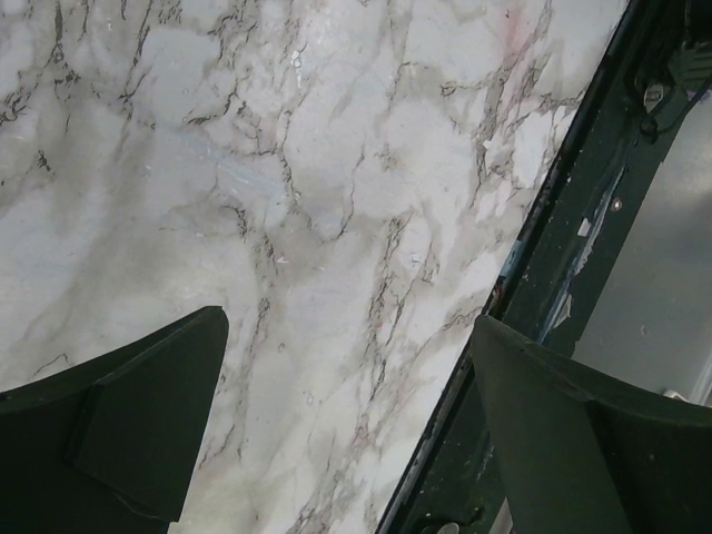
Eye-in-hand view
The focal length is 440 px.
far object the surface at 434,256 vs the surface at 622,416	the surface at 434,256
estimated depth of the surface at 694,200	49cm
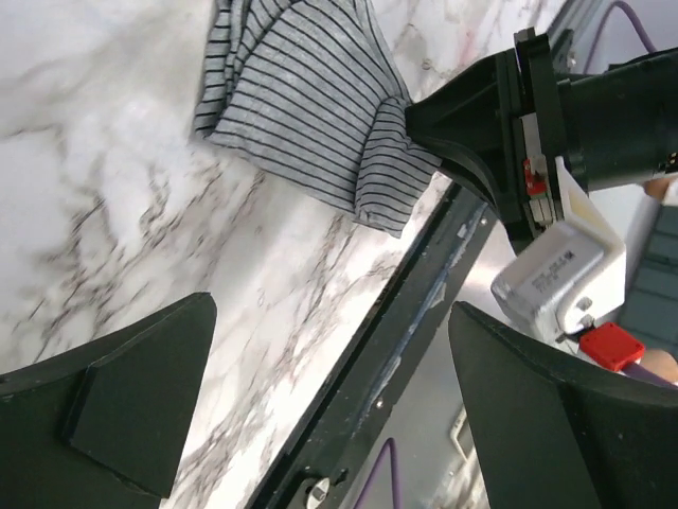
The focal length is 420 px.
far object the surface at 374,126 vs the surface at 639,281	the surface at 639,281
estimated depth of the surface at 603,443	6cm
